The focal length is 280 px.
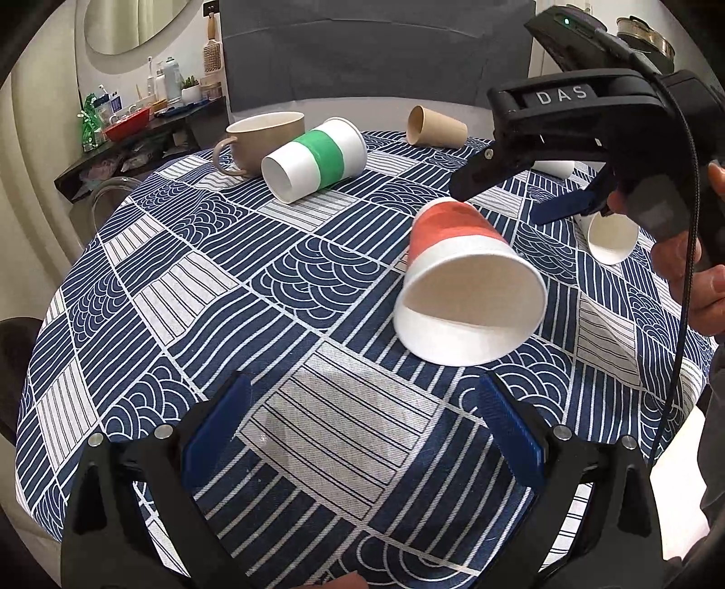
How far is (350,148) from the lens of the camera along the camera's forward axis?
9.90 inches

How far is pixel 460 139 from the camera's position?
38.5cm

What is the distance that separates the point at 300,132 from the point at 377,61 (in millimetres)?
747

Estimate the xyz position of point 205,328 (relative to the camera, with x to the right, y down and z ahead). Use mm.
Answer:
(-100, 21, 159)

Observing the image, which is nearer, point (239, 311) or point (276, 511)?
point (276, 511)

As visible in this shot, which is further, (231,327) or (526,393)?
(231,327)

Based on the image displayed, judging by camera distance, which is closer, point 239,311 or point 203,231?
point 239,311

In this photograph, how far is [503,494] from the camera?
0.097 m

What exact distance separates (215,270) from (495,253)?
0.191 meters

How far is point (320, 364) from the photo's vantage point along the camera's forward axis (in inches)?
5.84

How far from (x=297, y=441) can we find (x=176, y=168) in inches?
18.74

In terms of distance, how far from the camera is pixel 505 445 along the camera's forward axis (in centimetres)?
8.0

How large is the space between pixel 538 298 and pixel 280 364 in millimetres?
137

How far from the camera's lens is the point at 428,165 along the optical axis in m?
0.344

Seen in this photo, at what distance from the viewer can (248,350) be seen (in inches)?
5.93

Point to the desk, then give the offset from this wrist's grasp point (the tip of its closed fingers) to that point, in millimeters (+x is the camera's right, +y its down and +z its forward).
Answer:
(281, 290), offset (-54, -38, 54)

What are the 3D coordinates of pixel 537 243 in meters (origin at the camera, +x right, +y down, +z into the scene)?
(0.173, -0.052, 0.232)

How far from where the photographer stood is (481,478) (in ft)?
0.342
